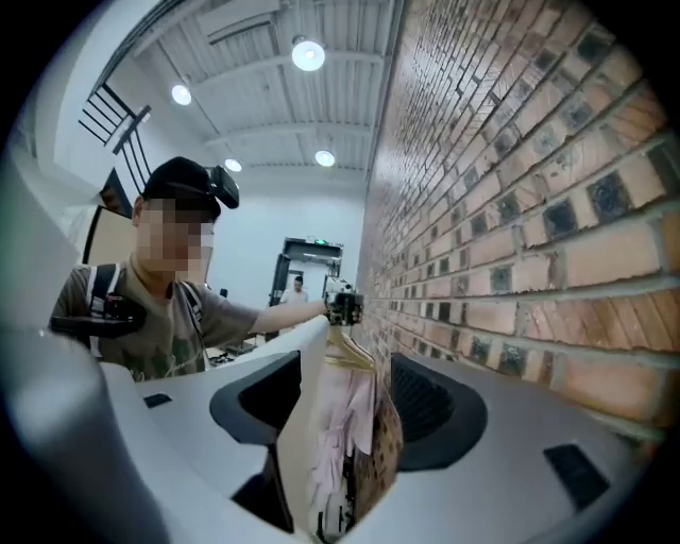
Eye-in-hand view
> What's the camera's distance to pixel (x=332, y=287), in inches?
The camera is 19.9 in from pixel (x=332, y=287).
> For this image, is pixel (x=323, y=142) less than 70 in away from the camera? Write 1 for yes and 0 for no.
0
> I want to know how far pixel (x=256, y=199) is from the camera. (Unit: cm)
The depth is 511.7 cm.
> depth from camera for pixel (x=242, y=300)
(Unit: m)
It's roughly 4.697 m from the lens.
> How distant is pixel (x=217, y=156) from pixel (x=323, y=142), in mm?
Estimated: 4418 mm.
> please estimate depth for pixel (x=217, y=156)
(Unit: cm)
The depth is 453.9 cm.
